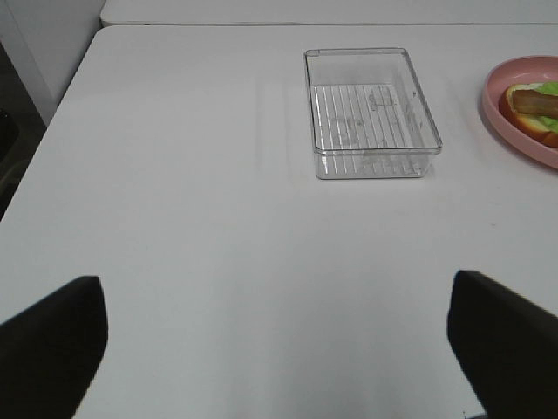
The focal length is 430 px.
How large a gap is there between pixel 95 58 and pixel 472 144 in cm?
53.1

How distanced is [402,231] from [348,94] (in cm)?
22.6

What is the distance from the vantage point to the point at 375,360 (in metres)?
0.35

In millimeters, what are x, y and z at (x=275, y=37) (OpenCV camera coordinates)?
(-2, -238, 672)

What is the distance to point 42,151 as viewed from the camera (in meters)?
0.51

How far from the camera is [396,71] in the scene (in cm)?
57.2

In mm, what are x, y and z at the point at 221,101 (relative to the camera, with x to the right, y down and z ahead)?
(-74, -117, 571)

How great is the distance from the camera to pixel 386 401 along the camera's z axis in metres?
0.33

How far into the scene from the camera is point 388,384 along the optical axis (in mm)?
341

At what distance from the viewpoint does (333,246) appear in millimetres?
424

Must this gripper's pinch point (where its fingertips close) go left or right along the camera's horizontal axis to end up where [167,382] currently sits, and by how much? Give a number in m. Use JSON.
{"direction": "left", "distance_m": 0.086}

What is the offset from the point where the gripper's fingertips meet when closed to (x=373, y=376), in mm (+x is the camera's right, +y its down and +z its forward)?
(77, 116, 224)

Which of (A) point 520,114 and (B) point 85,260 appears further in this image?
(A) point 520,114

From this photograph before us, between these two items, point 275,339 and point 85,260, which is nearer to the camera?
point 275,339

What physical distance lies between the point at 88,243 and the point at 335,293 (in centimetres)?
24.4

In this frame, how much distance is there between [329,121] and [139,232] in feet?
0.87

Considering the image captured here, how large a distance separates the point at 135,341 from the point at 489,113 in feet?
1.53

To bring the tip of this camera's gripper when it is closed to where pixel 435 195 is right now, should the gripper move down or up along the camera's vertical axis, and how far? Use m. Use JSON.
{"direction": "up", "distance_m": 0.027}

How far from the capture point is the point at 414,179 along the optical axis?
483 mm

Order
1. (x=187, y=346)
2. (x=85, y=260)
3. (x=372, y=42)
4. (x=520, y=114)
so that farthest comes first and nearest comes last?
(x=372, y=42) → (x=520, y=114) → (x=85, y=260) → (x=187, y=346)

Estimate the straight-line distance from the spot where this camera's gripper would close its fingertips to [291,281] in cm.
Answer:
28.3

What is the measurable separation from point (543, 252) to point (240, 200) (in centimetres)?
30.4

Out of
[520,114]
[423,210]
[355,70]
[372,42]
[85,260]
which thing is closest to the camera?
[85,260]

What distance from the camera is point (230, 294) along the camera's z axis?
0.39m

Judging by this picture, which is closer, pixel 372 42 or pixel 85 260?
pixel 85 260

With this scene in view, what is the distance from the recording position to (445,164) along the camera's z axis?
497 millimetres

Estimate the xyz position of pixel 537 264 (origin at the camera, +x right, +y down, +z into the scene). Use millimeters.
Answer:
(247, 70, 413)
